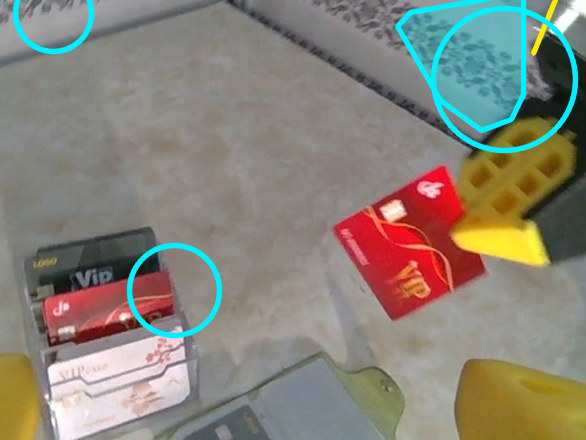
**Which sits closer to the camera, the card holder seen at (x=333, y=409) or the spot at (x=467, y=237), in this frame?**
the spot at (x=467, y=237)

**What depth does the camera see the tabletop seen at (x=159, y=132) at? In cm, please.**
approximately 59.5 cm

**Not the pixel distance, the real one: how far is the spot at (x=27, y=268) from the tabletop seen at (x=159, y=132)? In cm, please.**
approximately 27.9 cm

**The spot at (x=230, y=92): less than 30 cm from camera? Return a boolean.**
false

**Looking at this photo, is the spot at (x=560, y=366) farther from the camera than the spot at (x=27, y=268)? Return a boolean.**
true

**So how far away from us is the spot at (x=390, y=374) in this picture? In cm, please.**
approximately 45.8 cm

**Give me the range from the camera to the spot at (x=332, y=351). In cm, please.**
approximately 45.8 cm

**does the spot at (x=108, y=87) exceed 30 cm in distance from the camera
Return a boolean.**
true

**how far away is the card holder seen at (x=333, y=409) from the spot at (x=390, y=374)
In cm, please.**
approximately 7.0 cm

